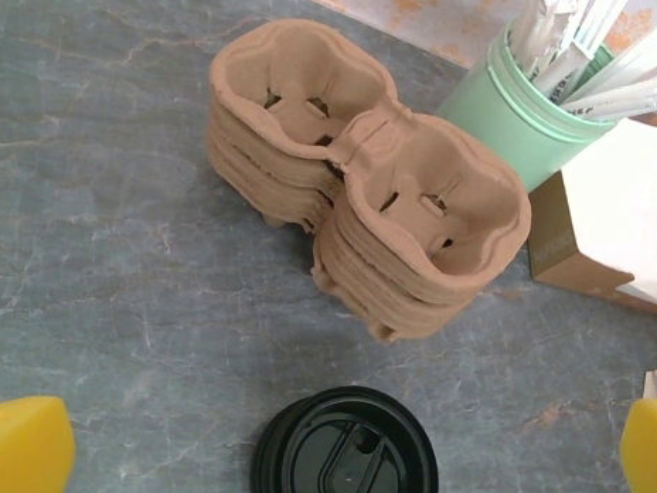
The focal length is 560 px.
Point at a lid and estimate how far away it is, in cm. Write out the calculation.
Location: (360, 465)
Edges: (282, 472), (436, 472)
Apparent size = 436 - 282 = 154 px
True size ≈ 8.2 cm
Depth = focal length × true size / apparent size = 560 × 8.2 / 154 = 29.8 cm
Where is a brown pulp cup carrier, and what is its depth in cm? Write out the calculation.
Location: (428, 223)
Edges: (219, 52), (481, 286)
Apparent size = √((481 - 219)² + (286 - 52)²) = 351 px
True size ≈ 20.7 cm
Depth = focal length × true size / apparent size = 560 × 20.7 / 351 = 33.0 cm
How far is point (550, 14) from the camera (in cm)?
31.1
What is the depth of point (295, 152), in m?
0.31
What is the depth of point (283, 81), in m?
0.38
